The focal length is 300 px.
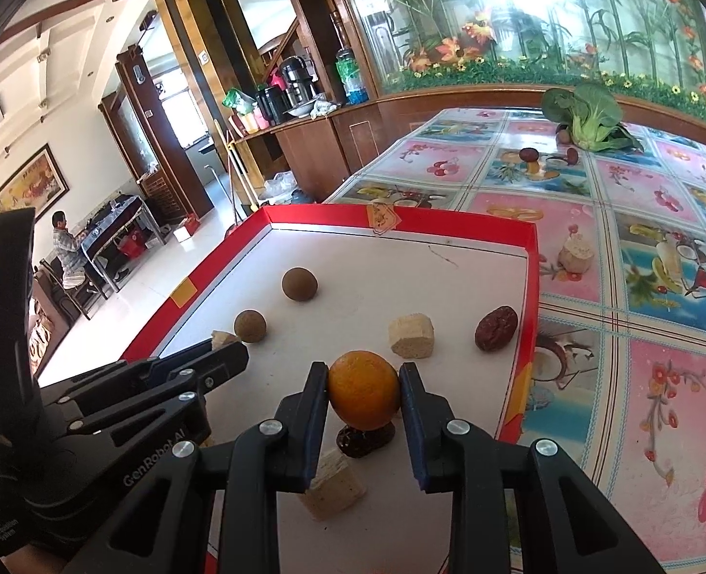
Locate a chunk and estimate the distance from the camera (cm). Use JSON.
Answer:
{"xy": [576, 259], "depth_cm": 15.8}

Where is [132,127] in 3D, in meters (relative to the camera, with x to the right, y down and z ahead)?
(-3.105, -2.248, 2.860)

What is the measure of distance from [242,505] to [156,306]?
2.458m

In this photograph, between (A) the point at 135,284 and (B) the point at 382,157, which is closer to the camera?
(B) the point at 382,157

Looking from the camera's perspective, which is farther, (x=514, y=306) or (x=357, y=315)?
(x=357, y=315)

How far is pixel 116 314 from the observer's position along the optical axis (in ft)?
7.267

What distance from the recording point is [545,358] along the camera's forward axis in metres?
0.134

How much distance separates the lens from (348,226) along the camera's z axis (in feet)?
0.854

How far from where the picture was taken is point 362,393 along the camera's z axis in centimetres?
10.2

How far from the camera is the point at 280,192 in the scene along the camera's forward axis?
176.4cm

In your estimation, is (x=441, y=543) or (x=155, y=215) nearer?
(x=441, y=543)

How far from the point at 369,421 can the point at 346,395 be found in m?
0.013

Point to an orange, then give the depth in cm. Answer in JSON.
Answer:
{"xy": [364, 395], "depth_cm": 10.2}

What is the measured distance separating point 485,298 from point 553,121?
375mm

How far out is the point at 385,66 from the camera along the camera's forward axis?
3.745 ft

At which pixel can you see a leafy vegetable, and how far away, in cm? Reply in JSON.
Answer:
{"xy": [588, 116], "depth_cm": 26.1}

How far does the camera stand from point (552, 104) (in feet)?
0.970

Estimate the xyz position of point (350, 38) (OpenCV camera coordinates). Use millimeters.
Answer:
(-22, -1170, 1043)

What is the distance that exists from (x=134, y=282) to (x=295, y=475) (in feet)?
11.377

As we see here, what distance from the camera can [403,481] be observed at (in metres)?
0.109

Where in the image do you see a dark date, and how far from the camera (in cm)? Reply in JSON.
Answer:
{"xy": [366, 443], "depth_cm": 11.7}
